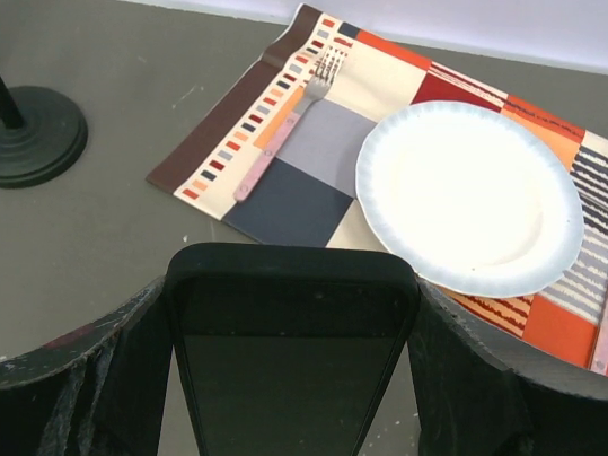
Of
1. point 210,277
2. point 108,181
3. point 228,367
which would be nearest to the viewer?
point 210,277

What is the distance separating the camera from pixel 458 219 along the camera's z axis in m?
0.400

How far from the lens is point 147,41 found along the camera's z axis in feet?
1.634

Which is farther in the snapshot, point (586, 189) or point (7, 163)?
point (586, 189)

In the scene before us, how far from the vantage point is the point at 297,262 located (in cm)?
12.1

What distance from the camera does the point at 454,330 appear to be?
0.325 feet

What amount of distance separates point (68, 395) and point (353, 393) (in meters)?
0.110

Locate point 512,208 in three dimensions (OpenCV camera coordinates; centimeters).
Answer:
(19.6, -1.8, 41.1)

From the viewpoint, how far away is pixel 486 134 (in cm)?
43.9

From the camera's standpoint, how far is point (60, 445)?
7.1 centimetres

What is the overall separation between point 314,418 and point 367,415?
21 mm

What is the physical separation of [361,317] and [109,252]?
30.4cm

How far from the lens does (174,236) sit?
1.270 feet

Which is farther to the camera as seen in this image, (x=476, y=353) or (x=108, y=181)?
(x=108, y=181)

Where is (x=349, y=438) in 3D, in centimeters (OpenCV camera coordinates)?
(1.9, 9.1, 19.0)

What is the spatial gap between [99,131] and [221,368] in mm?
361

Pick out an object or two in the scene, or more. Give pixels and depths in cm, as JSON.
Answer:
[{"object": "phone", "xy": [290, 365], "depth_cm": 14.7}]

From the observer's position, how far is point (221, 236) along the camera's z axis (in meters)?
0.391
